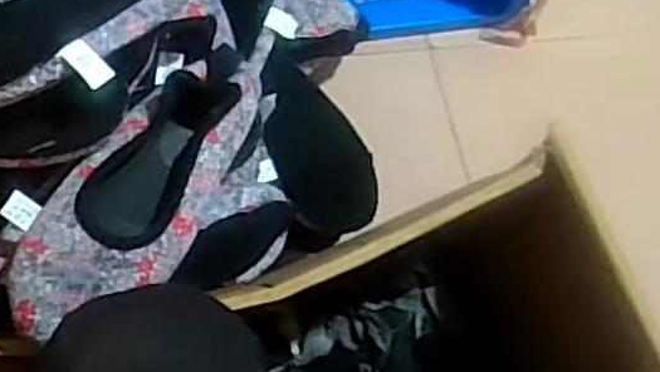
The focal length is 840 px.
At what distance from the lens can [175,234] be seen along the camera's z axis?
59.3 cm

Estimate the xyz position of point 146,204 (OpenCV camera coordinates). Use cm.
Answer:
(-13.2, 1.3, 59.6)

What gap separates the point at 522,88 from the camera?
3.702 feet

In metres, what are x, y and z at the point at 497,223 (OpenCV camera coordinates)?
(0.142, 0.031, 0.788)

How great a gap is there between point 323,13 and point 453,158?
9.58 inches

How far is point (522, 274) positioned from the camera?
2.482 ft

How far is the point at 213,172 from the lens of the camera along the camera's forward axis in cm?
61.5

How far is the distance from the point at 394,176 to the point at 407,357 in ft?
0.979

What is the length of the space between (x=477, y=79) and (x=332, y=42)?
8.78 inches

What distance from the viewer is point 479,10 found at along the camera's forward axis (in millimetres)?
1149

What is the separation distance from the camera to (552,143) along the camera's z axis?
73.3cm

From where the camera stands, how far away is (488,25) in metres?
1.151

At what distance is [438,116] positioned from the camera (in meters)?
1.089

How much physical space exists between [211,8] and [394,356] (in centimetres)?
37.5

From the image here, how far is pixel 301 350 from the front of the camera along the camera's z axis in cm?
84.7

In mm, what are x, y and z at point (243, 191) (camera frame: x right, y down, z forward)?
(-69, 4, 662)
